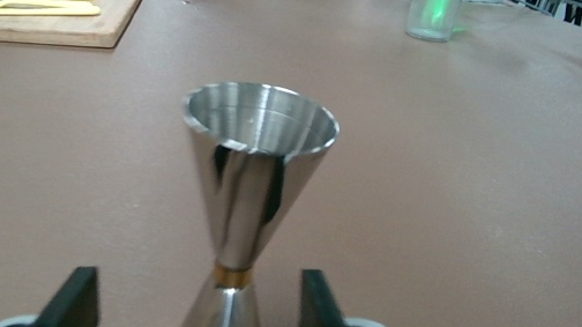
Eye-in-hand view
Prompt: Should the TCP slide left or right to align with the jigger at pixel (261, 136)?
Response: It's right for the jigger at pixel (261, 136).

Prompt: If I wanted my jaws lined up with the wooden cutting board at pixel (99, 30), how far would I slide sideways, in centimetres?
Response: My estimate is 13.9 cm left.

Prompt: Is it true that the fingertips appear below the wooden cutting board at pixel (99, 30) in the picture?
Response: Yes.

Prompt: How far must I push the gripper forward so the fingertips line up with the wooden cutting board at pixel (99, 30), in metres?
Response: The wooden cutting board at pixel (99, 30): 0.368 m.

